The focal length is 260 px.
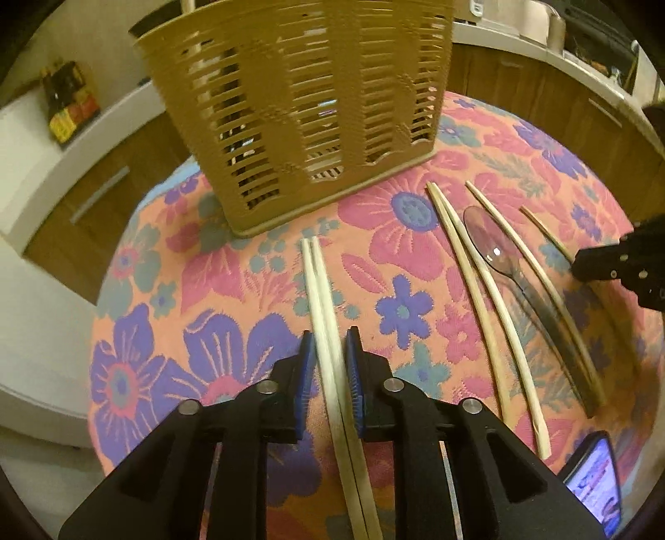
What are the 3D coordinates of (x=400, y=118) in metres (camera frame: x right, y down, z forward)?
(0.046, -0.107, 0.145)

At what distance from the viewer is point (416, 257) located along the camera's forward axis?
0.148 meters

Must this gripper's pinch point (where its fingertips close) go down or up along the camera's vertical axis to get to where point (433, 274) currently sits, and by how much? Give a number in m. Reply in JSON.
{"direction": "up", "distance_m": 0.035}

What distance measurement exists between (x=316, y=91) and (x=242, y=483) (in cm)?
15.7

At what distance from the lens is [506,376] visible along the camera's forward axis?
0.107 meters

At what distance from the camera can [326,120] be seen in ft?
0.405

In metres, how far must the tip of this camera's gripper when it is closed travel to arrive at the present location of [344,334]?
0.008

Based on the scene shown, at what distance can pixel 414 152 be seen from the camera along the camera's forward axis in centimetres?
18.1

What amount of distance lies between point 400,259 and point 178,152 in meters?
0.349

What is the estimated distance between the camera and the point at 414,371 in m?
0.117

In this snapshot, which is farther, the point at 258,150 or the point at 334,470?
the point at 258,150

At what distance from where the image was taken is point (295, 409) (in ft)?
0.230

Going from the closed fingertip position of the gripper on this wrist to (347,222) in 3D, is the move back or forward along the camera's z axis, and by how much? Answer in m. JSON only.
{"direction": "forward", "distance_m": 0.035}

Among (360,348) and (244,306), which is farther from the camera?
(244,306)

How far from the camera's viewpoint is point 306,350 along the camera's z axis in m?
0.107

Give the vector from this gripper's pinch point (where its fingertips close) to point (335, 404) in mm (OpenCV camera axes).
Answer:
(2, 28, -17)

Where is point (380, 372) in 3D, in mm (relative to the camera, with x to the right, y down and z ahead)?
(17, 35, 87)

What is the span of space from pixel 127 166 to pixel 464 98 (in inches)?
19.34

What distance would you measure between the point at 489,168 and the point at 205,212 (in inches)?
9.88

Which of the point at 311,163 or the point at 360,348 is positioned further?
the point at 311,163

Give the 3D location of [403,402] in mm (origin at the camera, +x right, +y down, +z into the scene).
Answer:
(22, 39, 69)

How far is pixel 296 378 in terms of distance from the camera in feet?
0.280

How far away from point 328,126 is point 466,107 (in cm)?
24.9

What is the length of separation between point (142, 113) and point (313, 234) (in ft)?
0.988

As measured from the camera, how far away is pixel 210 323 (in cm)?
14.1
